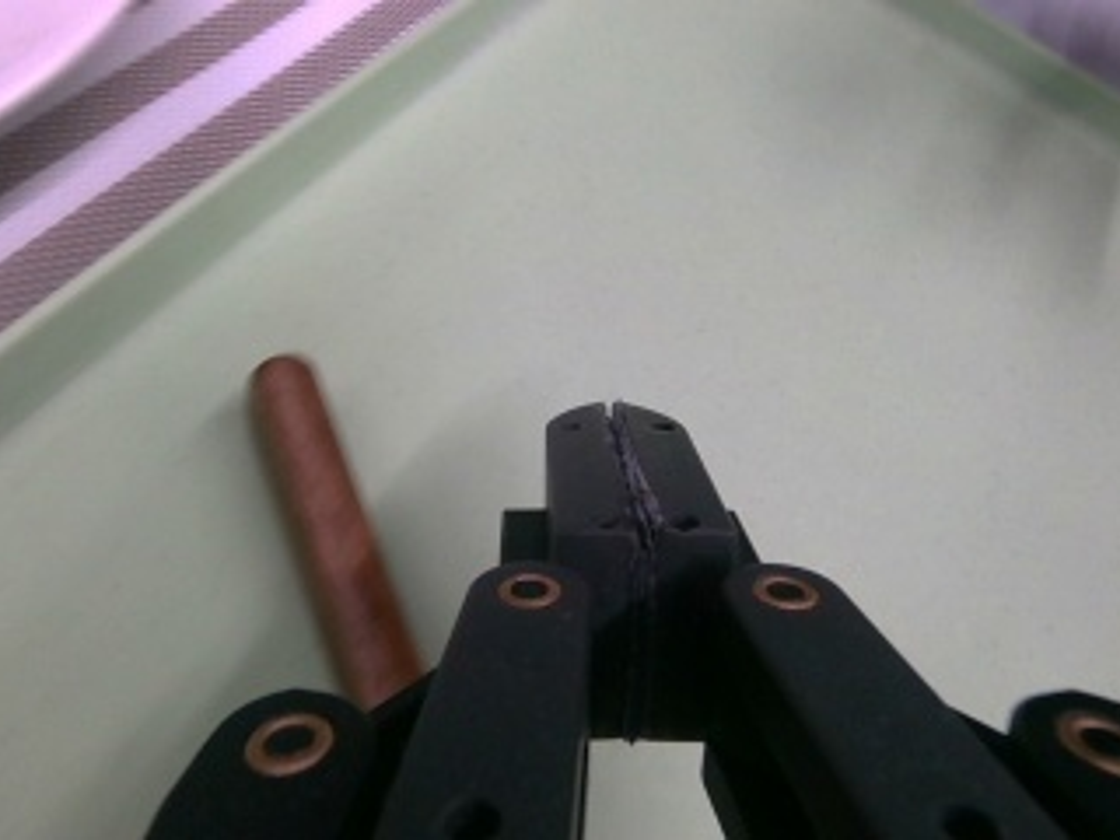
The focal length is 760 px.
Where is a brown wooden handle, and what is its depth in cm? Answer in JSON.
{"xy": [369, 642], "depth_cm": 11.2}
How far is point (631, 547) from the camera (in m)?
0.077
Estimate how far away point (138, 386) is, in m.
0.130
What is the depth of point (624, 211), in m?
0.178
